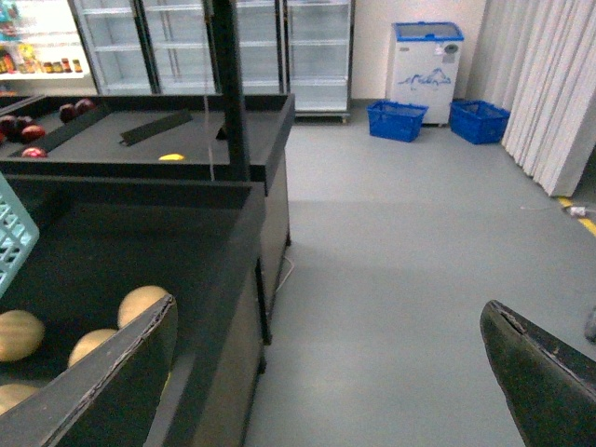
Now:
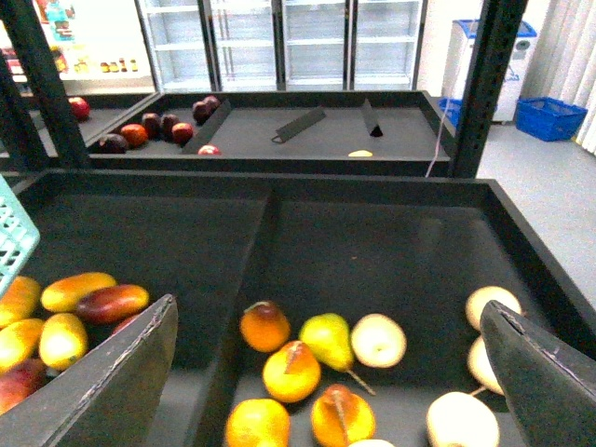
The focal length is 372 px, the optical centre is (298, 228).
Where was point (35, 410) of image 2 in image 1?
on the gripper
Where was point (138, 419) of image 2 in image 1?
on the gripper
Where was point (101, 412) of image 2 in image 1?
on the gripper
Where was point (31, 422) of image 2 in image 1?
on the gripper
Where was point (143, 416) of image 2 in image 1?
on the gripper
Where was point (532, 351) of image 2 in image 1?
on the gripper
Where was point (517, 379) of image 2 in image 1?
on the gripper
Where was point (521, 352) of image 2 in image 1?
on the gripper
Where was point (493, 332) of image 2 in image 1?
on the gripper
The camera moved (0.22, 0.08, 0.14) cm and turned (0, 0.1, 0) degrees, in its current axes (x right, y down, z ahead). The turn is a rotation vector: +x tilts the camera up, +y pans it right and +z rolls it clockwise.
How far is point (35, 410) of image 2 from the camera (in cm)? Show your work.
Same point in image 1: it moves with the camera, so can't triangulate
Depth ≈ 6.1 cm
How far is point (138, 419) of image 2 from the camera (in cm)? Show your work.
Same point in image 1: it moves with the camera, so can't triangulate
Depth ≈ 8.0 cm
